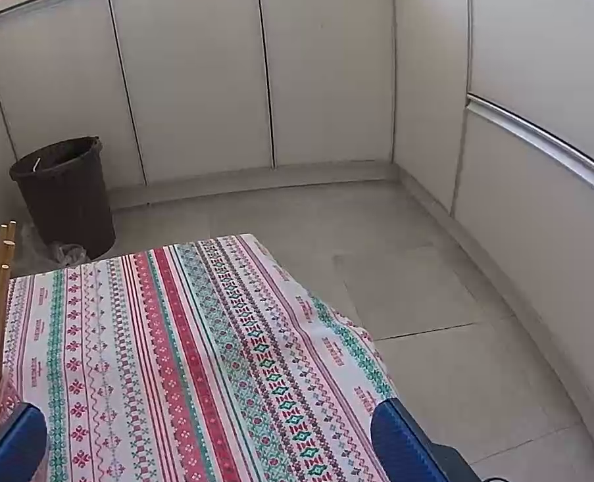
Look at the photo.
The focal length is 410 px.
What's the distance to the surface at (30, 225) from the camera position? (Unit: inches) -> Roughly 37.2 inches.
What's the distance to the surface at (69, 173) from the camera position? (Unit: inches) -> Roughly 33.8 inches.
What's the distance to the surface at (77, 120) from the camera position? (Unit: inches) -> Roughly 40.9 inches.
What's the distance to the surface at (486, 420) from the camera position? (Unit: inches) -> Roughly 24.1 inches.
What's the distance to the surface at (54, 110) from the camera position? (Unit: inches) -> Roughly 39.4 inches.
